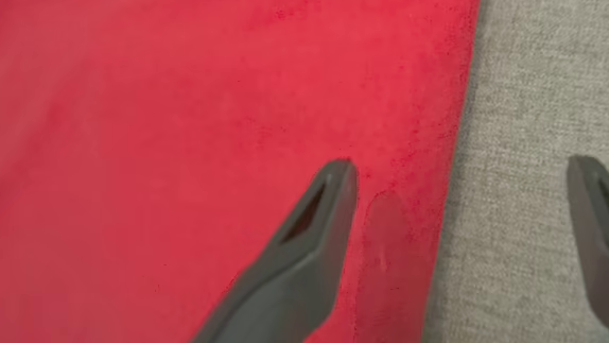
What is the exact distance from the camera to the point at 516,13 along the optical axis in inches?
5.37

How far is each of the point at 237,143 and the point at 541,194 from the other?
0.275 ft

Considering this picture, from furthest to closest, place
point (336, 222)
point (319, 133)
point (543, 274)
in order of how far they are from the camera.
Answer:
1. point (319, 133)
2. point (543, 274)
3. point (336, 222)

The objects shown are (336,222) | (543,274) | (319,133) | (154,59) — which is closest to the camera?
(336,222)

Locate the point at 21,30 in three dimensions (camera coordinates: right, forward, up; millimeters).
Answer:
(-95, 202, 49)

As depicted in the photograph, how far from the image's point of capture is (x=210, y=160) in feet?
0.52

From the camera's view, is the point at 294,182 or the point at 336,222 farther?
the point at 294,182

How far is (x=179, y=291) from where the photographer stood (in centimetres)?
15.5

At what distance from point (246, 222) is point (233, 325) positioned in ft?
0.24

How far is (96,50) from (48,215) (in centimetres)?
5.2

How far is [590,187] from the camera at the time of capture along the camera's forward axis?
88 mm

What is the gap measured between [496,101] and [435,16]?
2.8 cm

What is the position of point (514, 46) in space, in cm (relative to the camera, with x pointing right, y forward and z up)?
(5.7, 13.5, 3.5)

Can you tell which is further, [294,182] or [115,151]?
[115,151]

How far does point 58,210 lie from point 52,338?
3.7cm

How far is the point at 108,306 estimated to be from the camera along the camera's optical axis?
0.17 metres

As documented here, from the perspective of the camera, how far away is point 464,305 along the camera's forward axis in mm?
129

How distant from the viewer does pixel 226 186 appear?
154mm

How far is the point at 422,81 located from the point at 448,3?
0.90 inches

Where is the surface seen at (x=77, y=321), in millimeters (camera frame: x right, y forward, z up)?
(-62, 171, -42)

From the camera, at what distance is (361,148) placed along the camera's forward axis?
13.7cm

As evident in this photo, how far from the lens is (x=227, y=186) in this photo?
0.15 m

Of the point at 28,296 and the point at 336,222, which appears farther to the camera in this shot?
the point at 28,296
